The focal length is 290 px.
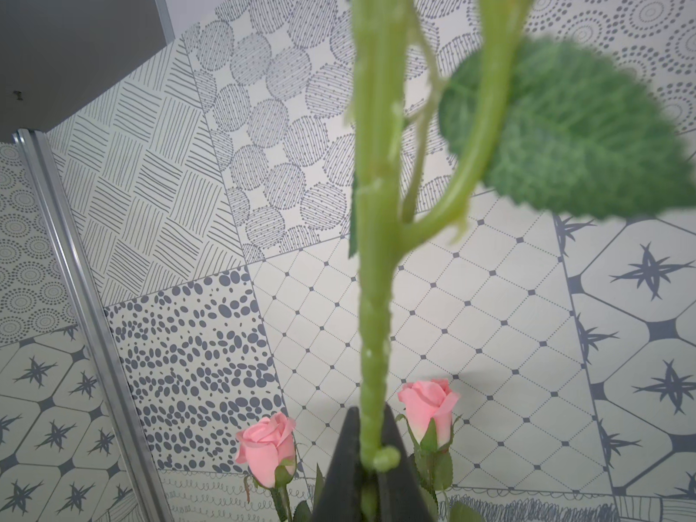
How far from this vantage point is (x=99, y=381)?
61.6cm

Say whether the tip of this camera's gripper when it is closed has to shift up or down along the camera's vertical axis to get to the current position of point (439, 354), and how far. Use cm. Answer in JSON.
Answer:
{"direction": "down", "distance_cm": 6.1}

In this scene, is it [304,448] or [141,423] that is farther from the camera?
[141,423]

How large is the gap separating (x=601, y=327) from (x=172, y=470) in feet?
2.565

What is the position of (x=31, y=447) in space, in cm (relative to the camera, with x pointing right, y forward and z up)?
(-52.5, 52.3, -29.0)

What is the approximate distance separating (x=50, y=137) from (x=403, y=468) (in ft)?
2.741

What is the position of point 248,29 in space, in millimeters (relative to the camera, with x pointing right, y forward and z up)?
(-134, 396, 291)

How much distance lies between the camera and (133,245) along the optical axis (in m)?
0.559

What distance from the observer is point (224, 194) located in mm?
459

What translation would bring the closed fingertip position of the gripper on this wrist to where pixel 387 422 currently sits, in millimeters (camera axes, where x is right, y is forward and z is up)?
(5, -12, 6)

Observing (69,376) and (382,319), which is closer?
(382,319)

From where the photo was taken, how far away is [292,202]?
41.4 centimetres

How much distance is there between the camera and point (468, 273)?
337 mm

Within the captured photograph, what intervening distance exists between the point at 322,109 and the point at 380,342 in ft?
1.216

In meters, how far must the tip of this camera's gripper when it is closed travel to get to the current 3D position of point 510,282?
0.288

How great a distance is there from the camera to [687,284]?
0.260m

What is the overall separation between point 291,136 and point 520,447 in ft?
1.531

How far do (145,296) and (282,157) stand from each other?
38.4 centimetres

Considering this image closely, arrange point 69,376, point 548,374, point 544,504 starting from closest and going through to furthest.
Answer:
1. point 548,374
2. point 544,504
3. point 69,376

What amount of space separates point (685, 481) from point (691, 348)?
13.3 centimetres

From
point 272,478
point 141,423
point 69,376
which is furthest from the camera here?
point 141,423

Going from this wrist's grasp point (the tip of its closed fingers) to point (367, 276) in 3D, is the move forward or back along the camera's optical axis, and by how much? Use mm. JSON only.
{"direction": "back", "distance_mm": 37}

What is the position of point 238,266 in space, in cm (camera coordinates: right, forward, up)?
(-17.2, 47.3, -0.7)

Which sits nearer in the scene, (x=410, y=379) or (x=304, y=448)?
(x=410, y=379)

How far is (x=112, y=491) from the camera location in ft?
1.977

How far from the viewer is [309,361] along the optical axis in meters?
0.447

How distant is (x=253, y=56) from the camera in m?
0.399
